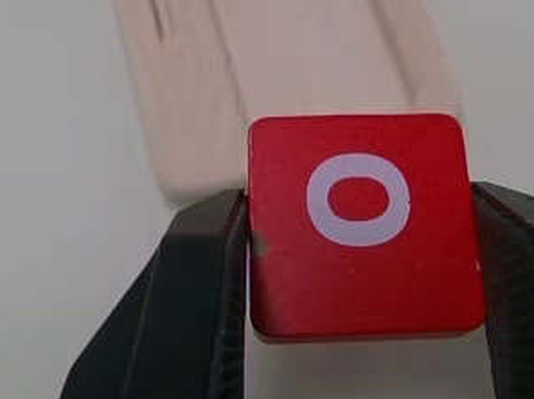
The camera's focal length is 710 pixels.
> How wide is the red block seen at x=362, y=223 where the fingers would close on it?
about 3.0 cm
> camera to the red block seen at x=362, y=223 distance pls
about 9.6 cm
